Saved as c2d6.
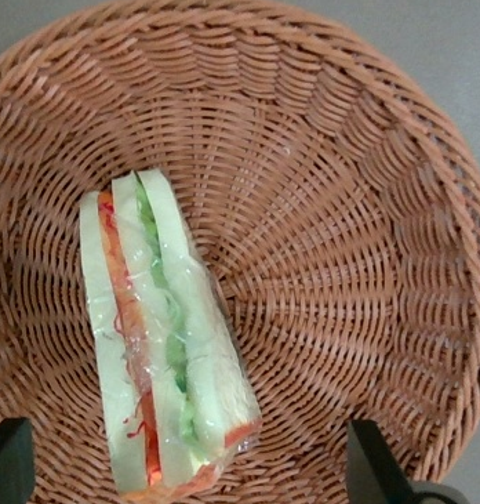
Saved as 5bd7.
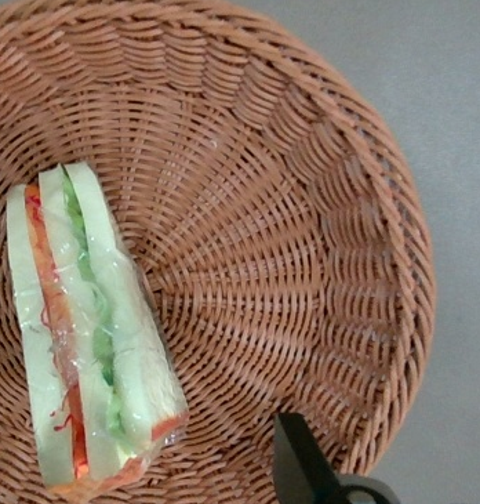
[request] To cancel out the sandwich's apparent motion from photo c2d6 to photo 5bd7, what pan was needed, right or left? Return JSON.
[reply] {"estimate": "left"}
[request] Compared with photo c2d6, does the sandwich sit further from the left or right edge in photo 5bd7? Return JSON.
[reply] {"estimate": "right"}
